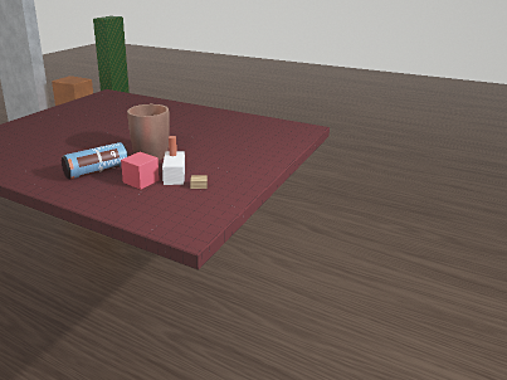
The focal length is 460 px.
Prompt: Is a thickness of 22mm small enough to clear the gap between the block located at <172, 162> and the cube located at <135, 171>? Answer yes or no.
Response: No

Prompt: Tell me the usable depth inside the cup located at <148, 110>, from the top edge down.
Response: 106mm

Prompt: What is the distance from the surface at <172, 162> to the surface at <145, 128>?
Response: 120mm

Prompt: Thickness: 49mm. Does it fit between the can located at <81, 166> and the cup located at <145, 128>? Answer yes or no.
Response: No

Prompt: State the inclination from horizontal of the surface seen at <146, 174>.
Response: 90°

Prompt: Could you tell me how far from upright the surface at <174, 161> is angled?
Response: 87°

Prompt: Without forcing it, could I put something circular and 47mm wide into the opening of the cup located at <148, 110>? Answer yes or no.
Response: Yes

